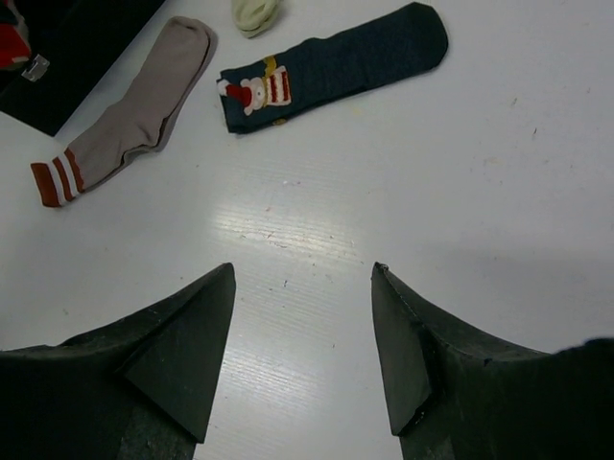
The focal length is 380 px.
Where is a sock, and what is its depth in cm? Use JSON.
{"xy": [399, 45], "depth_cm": 38.6}
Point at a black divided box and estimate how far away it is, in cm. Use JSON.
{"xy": [78, 35], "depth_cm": 44.3}
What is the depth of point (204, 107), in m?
0.441
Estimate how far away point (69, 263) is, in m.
0.439
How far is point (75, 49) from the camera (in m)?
0.448
